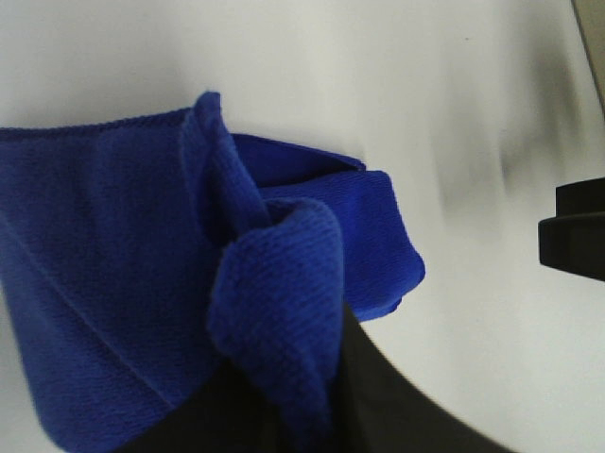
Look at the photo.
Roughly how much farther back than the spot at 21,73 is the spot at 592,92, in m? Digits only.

0.179

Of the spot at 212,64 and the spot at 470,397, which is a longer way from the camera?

spot at 470,397

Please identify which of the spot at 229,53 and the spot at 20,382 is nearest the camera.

spot at 20,382

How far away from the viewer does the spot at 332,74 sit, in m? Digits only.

0.268

